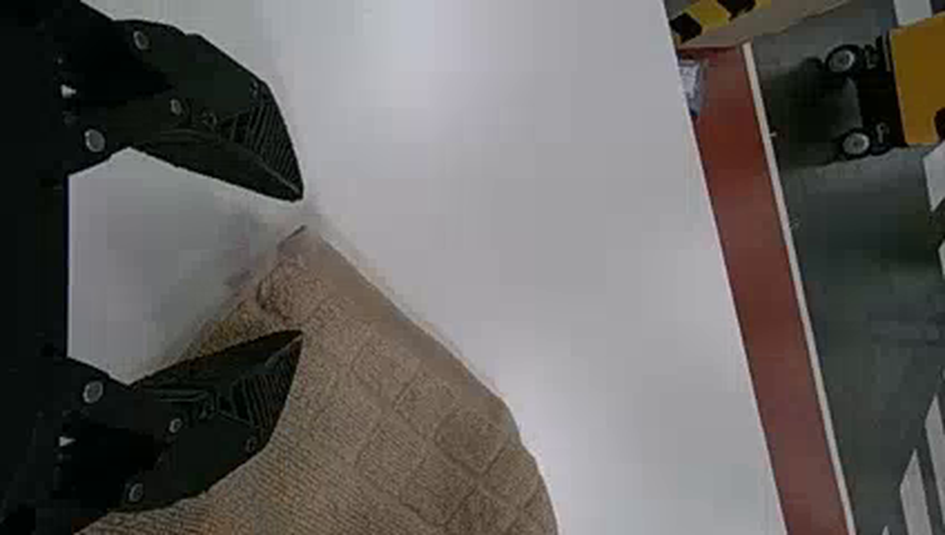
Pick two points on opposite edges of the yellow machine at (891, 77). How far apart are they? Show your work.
Real size: about 69.6 cm
Opposite edges: (884, 36), (904, 146)
Size in pixels = sqrt((904 - 884)^2 + (146 - 36)^2) = 112 px
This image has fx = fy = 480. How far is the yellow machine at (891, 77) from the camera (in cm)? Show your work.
Distance = focal length * real size / size in pixels = 480 * 69.6 / 112 = 298.3 cm
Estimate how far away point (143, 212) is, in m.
0.17
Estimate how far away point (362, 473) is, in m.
0.21
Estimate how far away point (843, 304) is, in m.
3.01
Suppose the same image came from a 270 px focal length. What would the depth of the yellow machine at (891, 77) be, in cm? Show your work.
Distance = focal length * real size / size in pixels = 270 * 69.6 / 112 = 167.8 cm
